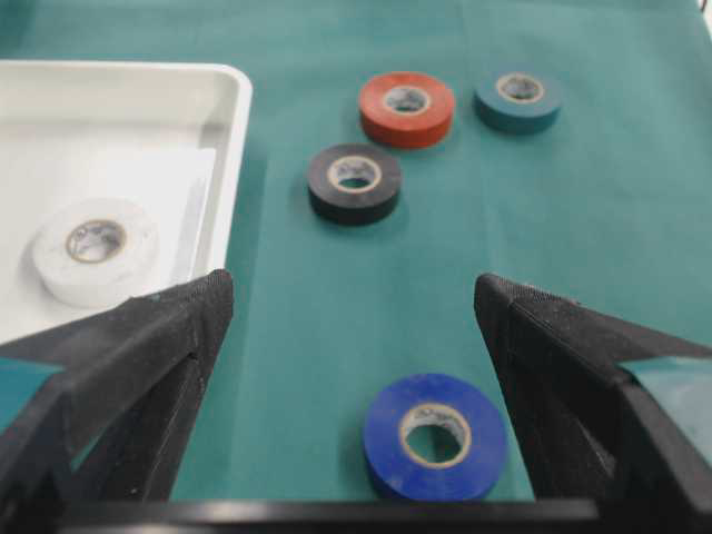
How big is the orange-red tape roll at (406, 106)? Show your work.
Real size ≈ 7.1 cm
Edges: (361, 110), (453, 110)
Apparent size = 453 - 361 = 92 px
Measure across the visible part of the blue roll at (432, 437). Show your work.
Real size ≈ 7.5 cm
Edges: (363, 437), (505, 437)
Apparent size = 505 - 363 = 142 px
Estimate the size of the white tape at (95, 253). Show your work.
Real size ≈ 7.6 cm
Edges: (32, 253), (157, 253)
Apparent size = 157 - 32 = 125 px
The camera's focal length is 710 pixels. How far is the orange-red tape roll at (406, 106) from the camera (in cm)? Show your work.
Distance from the camera = focal length * real size / apparent size = 710 * 7.1 / 92 = 54.8 cm
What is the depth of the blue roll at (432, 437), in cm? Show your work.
Distance from the camera = focal length * real size / apparent size = 710 * 7.5 / 142 = 37.5 cm
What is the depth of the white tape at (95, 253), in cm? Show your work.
Distance from the camera = focal length * real size / apparent size = 710 * 7.6 / 125 = 43.2 cm
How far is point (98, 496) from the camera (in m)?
0.119
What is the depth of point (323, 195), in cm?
48.2
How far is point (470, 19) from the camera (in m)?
0.661
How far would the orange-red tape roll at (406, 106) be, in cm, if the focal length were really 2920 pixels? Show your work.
Distance from the camera = focal length * real size / apparent size = 2920 * 7.1 / 92 = 225.3 cm
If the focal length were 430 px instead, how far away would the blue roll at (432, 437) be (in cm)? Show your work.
Distance from the camera = focal length * real size / apparent size = 430 * 7.5 / 142 = 22.7 cm
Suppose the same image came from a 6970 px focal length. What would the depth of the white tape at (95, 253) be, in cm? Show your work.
Distance from the camera = focal length * real size / apparent size = 6970 * 7.6 / 125 = 423.8 cm
